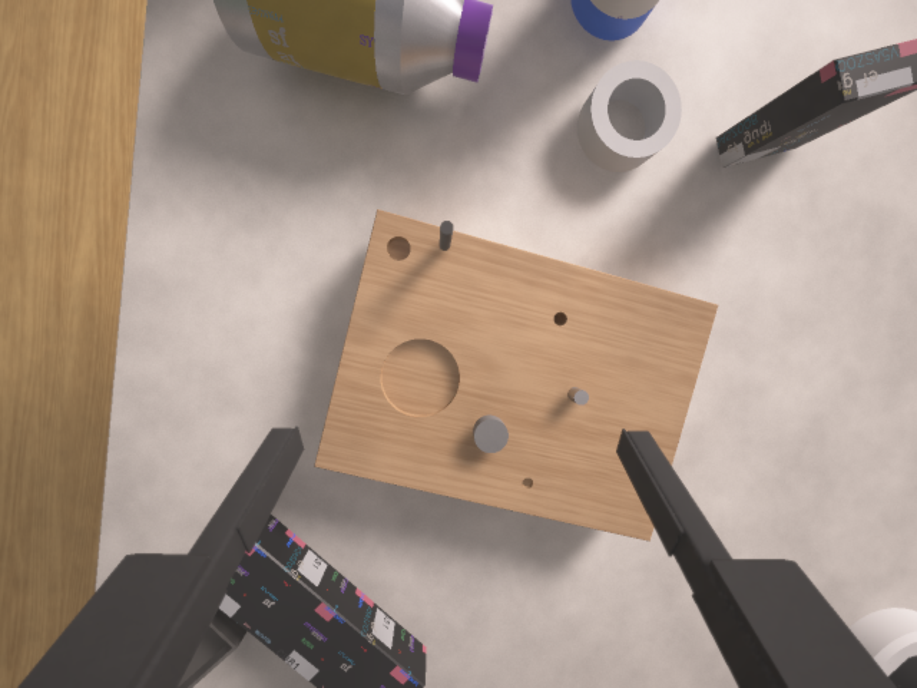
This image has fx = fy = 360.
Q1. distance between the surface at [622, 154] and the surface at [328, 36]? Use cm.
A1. Approximately 15.2 cm.

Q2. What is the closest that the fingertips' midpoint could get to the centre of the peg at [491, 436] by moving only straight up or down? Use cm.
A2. Approximately 2.5 cm.

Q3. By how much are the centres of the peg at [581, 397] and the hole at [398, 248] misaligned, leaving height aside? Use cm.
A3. Approximately 11.4 cm.

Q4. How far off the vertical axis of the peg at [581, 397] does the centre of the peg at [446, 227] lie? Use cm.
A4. Approximately 9.9 cm.

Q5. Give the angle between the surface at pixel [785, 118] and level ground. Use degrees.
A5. Approximately 90 deg.

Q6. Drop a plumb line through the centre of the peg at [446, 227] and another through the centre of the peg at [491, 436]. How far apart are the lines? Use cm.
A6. Approximately 9.5 cm.

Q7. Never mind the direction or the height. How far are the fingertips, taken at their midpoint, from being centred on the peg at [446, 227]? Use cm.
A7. Approximately 7.6 cm.

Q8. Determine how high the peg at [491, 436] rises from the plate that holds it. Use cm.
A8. Approximately 0.8 cm.

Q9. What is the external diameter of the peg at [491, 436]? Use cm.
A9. Approximately 1.7 cm.

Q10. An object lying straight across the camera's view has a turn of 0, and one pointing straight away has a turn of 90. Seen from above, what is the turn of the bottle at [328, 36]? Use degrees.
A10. Approximately 12 deg.

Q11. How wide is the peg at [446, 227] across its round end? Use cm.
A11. Approximately 0.5 cm.

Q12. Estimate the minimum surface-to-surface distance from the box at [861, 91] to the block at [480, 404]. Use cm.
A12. Approximately 8.6 cm.

